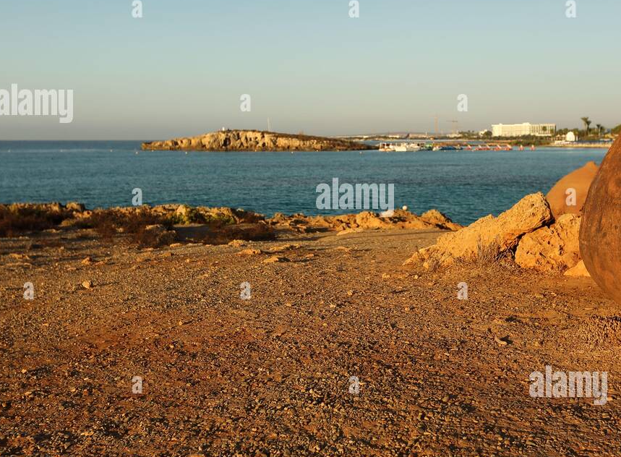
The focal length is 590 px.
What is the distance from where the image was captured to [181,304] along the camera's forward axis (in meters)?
9.50

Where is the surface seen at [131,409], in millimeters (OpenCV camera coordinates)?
(-1672, 1701, 5644)

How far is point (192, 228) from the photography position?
20.3 metres

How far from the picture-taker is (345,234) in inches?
726

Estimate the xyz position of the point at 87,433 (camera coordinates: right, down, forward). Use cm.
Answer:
(-191, 176, 520)

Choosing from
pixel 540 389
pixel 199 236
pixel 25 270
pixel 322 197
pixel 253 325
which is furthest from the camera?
pixel 322 197

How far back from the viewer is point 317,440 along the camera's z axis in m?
4.78

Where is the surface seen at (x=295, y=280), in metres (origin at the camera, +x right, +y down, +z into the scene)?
(-0.27, 0.96, 10.77)

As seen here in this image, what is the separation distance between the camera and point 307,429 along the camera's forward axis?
4996 mm

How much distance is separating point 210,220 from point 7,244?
7508 millimetres

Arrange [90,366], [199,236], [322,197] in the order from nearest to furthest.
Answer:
1. [90,366]
2. [199,236]
3. [322,197]

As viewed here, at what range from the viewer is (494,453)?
14.4ft

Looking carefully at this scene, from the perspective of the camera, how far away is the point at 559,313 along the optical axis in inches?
315

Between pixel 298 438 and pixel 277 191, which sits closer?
pixel 298 438

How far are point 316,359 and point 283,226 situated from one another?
14.9m

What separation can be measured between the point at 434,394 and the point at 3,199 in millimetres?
50752

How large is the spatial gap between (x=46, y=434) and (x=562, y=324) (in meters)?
6.07

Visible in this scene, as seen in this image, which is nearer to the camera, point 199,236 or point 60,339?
point 60,339

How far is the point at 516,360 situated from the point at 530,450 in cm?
206

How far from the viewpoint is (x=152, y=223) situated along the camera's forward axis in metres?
20.3

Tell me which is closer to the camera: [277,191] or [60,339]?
[60,339]

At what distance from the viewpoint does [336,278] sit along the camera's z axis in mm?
10958

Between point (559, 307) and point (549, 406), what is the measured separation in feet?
11.1
